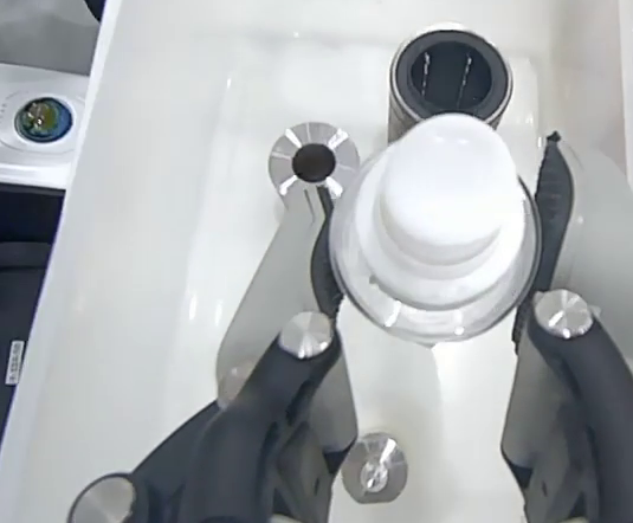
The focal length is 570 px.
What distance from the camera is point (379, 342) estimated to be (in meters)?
0.274

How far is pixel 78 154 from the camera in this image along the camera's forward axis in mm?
208

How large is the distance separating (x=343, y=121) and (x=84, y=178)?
13.5 cm

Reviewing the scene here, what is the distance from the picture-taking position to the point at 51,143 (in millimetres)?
555

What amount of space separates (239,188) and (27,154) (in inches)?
13.50

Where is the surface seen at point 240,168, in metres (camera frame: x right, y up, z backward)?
(-0.039, 0.048, -0.298)

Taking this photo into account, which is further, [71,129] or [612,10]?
[71,129]

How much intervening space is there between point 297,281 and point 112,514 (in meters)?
0.043

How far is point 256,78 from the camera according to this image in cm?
30.8

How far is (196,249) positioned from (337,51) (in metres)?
0.126

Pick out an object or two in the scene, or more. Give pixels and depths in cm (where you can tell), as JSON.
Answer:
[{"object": "clear plastic bin", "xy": [630, 60]}, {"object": "small slotted metal collet", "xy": [311, 161], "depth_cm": 24.3}, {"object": "black cylindrical bearing", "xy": [449, 79], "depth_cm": 23.7}]

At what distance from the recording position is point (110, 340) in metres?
0.244

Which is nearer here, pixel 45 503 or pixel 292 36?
pixel 45 503

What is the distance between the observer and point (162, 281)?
281 millimetres

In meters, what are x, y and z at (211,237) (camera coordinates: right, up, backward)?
(-0.050, 0.013, -0.292)

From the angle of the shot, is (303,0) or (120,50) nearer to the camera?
(120,50)

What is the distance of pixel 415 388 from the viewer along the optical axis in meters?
0.268

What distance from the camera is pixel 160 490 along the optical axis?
84 millimetres
